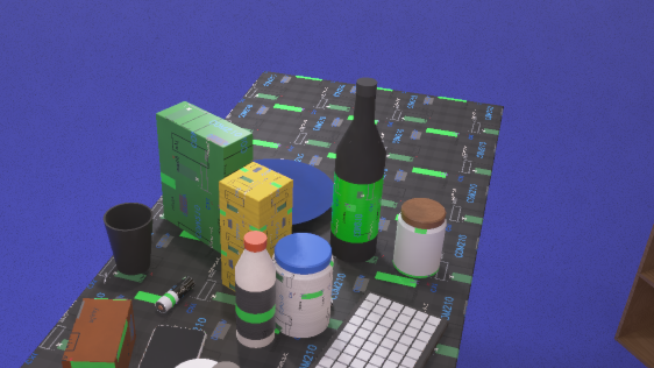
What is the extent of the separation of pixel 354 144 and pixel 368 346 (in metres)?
0.292

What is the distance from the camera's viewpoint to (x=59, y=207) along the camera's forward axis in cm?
274.5

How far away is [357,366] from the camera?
40.79 inches

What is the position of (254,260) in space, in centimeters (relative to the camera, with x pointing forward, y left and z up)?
(100.6, 9.5, -10.0)

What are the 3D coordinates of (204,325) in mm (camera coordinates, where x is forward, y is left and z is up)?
(1107, 178, -205)

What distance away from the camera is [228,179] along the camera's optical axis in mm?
1088

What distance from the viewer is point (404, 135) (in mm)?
1613

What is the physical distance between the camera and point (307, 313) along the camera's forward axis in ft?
3.500

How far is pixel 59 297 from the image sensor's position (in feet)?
7.681

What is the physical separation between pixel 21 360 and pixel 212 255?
1.165 m

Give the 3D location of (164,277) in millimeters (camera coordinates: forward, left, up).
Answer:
(1191, 254, -147)

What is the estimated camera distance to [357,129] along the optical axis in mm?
1143

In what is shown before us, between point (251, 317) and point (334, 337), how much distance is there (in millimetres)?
123

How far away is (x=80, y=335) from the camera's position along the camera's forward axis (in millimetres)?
974

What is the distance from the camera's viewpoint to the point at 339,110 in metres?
1.698
